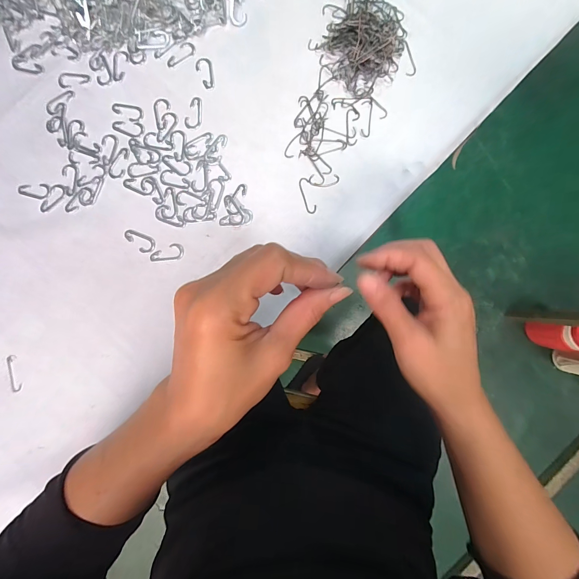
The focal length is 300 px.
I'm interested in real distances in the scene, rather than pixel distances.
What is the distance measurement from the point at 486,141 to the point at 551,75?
0.864 feet

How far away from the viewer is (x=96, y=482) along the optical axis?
0.18 metres

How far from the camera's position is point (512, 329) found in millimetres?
1084

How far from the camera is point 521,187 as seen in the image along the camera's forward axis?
1136 millimetres

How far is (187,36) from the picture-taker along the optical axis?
344 millimetres

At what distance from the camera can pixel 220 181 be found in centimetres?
33.8

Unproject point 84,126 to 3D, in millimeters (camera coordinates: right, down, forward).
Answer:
(-234, -187, 346)

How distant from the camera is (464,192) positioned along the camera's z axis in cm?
110.2

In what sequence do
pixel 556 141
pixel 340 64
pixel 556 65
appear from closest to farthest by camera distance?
pixel 340 64, pixel 556 65, pixel 556 141

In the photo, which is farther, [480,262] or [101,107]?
[480,262]

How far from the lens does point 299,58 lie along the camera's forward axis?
341 millimetres

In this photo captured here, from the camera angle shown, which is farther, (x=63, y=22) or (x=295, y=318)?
(x=63, y=22)

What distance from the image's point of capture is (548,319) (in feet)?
3.16

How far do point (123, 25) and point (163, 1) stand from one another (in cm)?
5.3

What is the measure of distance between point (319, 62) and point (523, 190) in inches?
45.98

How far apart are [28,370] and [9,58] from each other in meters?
0.36

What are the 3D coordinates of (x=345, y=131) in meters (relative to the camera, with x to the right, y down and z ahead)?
(0.062, -0.175, 0.335)

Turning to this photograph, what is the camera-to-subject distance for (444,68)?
0.34 m

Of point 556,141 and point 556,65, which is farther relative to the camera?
point 556,141

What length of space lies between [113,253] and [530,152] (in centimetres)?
139.5

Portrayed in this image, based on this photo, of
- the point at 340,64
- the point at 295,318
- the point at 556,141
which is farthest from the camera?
the point at 556,141

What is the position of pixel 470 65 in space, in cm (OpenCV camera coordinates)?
(20.0, -24.7, 33.4)

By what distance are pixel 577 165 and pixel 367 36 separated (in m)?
1.33
